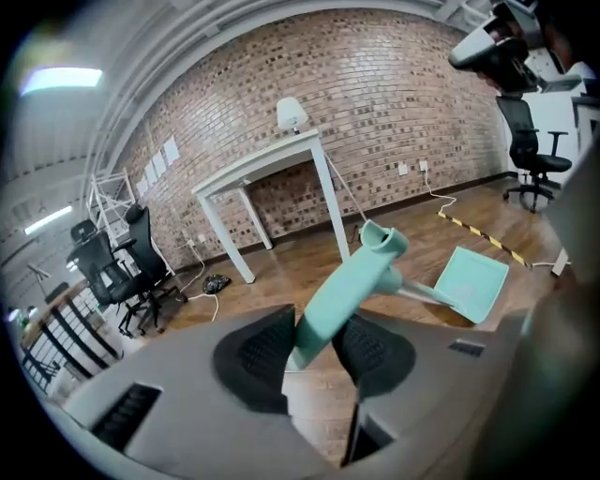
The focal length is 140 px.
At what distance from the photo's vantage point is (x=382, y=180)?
1.14m

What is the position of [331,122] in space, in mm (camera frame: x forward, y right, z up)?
(964, 186, 939)

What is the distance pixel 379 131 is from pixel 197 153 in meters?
1.72

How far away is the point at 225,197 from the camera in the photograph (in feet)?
4.17

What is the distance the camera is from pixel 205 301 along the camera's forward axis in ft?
2.98

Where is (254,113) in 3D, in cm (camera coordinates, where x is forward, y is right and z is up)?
(94.0, -46.4, 105.5)

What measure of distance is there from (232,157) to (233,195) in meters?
0.36

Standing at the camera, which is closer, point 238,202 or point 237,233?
point 238,202

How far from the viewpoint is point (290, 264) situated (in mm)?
1038

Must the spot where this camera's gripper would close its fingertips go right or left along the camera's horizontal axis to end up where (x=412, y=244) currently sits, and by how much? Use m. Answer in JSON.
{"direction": "right", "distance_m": 0.634}

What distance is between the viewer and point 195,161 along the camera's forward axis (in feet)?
3.63

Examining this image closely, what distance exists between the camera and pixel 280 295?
76.4 centimetres

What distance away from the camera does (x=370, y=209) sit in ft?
4.13

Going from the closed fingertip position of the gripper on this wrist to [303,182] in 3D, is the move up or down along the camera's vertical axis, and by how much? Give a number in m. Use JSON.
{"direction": "up", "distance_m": 0.531}

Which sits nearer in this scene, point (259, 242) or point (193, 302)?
point (193, 302)

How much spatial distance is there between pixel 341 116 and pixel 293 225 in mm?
1063

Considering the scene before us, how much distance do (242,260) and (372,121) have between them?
60.00 inches

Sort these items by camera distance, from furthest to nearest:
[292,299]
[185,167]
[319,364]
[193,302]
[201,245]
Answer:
[201,245]
[185,167]
[193,302]
[292,299]
[319,364]

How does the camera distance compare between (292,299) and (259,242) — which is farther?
(259,242)

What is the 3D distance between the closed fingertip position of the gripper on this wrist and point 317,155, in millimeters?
661

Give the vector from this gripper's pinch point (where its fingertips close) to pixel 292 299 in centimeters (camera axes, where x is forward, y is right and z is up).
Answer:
(60.3, -9.1, -28.3)

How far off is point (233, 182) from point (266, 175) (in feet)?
1.56

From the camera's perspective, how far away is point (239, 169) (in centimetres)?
63.3

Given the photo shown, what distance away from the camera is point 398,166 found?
1.07 metres

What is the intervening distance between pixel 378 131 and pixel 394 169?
1.175ft

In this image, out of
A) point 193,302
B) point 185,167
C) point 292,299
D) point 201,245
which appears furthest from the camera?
point 201,245

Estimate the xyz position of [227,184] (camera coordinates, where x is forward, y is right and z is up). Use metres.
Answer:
(0.695, -0.451, 0.292)
